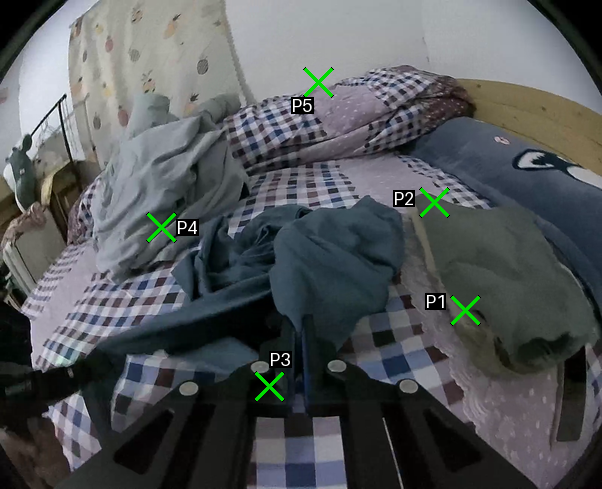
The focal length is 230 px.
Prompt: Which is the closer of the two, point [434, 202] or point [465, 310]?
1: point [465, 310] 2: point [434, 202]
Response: 1

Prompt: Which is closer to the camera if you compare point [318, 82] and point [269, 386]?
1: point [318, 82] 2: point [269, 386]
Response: 2

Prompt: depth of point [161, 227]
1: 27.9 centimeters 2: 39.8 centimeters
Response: 2

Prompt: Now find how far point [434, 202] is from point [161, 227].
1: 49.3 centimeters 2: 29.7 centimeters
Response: 1

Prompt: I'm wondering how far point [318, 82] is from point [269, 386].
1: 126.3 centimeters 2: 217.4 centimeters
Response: 1

